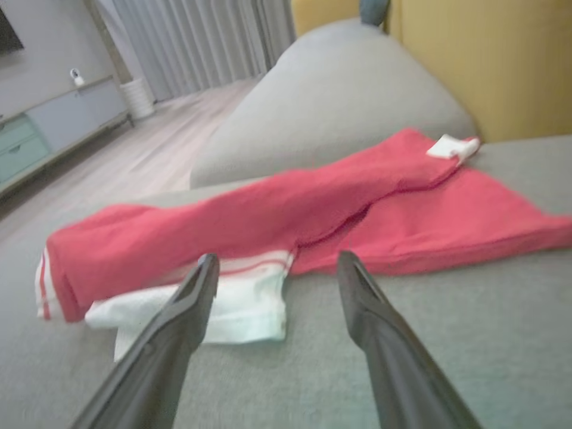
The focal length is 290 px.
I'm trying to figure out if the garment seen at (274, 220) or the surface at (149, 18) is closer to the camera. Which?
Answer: garment seen at (274, 220)
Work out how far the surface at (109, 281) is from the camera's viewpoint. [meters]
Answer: 0.195
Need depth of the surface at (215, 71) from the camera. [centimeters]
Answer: 355.5
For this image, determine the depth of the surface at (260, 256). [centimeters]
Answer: 20.9
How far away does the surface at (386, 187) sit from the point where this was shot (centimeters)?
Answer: 23.2
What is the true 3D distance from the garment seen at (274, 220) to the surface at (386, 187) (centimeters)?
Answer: 9.3
